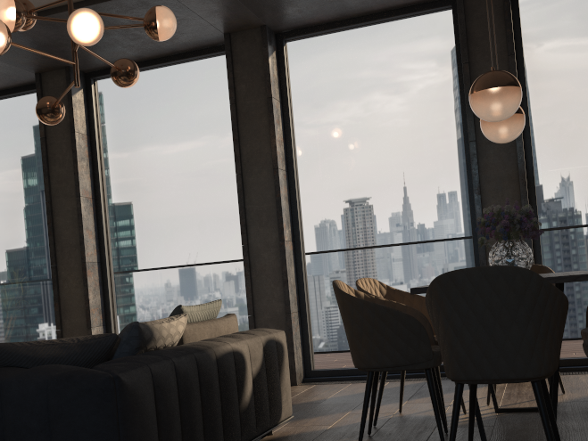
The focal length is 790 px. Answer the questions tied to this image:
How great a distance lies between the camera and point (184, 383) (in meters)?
3.13

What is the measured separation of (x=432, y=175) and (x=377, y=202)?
487mm

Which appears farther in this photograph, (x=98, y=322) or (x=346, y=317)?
(x=98, y=322)

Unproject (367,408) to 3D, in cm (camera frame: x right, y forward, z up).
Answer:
(35, 374, -90)

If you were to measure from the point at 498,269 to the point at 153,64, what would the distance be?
5.01 m

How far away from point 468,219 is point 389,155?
835 mm

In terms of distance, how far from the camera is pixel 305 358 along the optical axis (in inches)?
263

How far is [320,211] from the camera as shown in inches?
266

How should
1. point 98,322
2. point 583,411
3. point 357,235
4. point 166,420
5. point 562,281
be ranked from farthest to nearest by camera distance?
1. point 98,322
2. point 357,235
3. point 583,411
4. point 562,281
5. point 166,420

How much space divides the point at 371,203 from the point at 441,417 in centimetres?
286

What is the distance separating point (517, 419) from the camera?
4274 millimetres

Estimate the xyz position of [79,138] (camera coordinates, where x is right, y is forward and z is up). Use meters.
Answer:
(-1.98, 7.24, 0.76)

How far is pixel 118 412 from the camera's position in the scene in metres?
2.66

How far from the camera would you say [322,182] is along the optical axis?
22.2ft

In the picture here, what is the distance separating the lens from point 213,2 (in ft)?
19.9

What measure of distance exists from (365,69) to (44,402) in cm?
466

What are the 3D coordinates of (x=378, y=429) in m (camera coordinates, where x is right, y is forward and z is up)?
(0.46, 4.27, -1.15)

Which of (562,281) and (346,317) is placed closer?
(562,281)

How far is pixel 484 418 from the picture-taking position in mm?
4371

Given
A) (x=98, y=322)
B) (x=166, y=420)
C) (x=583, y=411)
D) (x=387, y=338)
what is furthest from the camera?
(x=98, y=322)

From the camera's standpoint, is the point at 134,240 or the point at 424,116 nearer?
the point at 424,116

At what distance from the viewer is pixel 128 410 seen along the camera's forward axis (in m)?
2.69

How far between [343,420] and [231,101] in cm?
314
